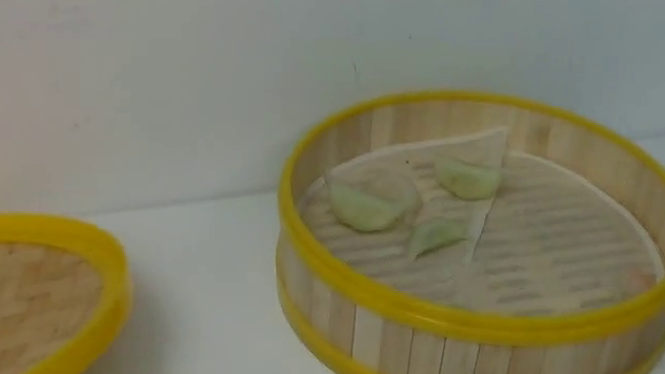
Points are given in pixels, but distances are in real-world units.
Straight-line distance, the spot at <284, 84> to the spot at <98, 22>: 125 mm.
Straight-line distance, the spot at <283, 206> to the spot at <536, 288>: 156 mm.
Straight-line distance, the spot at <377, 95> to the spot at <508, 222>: 136 mm.
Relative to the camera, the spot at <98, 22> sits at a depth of 580 mm.
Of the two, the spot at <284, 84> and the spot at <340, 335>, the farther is the spot at <284, 84>.
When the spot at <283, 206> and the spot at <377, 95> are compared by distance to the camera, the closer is the spot at <283, 206>.
